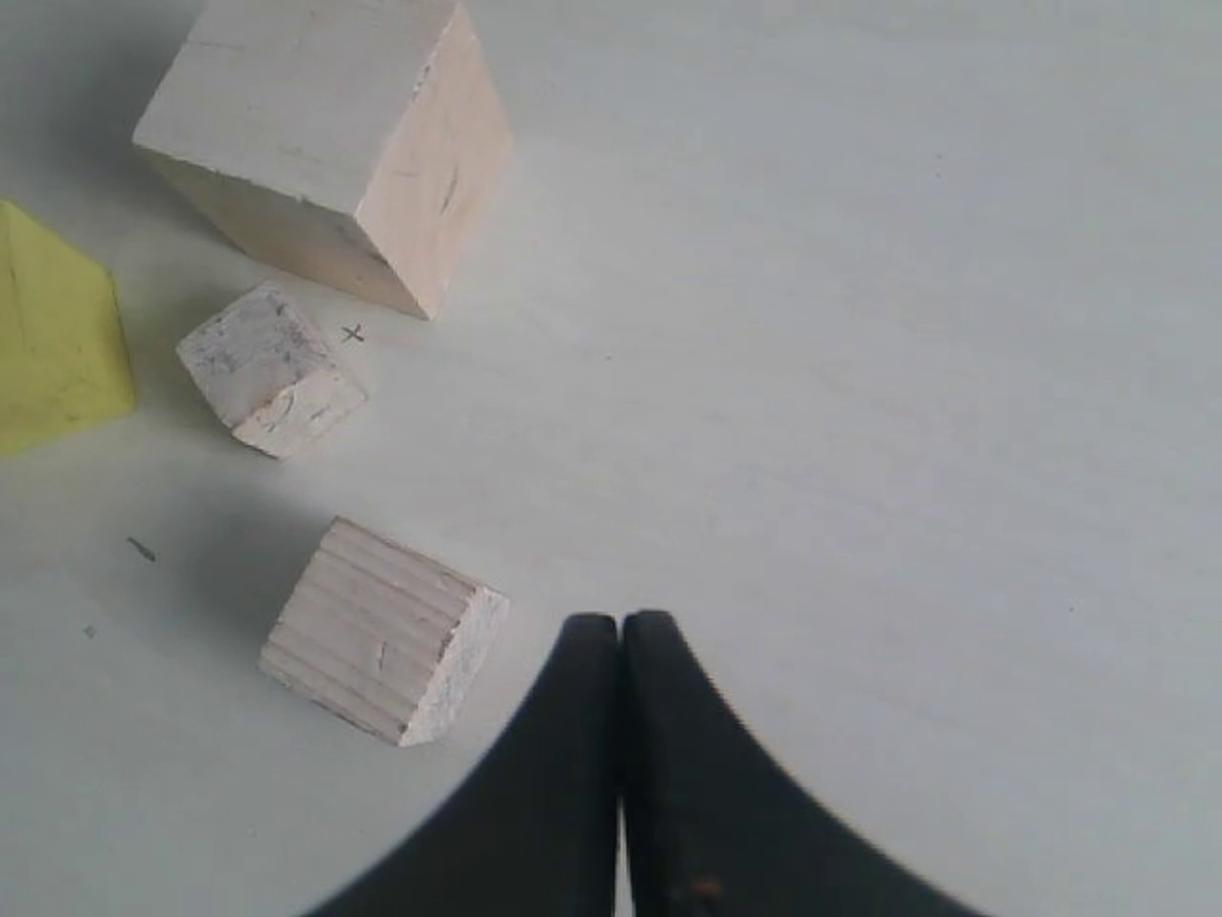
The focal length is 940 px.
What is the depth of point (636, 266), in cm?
34.8
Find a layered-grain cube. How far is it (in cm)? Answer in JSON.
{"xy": [384, 633], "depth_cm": 27.2}
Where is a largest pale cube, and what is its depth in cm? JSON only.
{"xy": [327, 144], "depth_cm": 28.0}
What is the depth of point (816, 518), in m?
0.316
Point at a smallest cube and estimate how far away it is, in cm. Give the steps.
Location: (273, 369)
Edge pixels: (223, 309), (314, 436)
Apparent size = sqrt((314 - 223)^2 + (436 - 309)^2) = 156 px
Physical size: about 5.3 cm
Distance from the camera = focal length * physical size / apparent size = 940 * 5.3 / 156 = 31.9 cm
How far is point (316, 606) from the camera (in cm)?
27.6
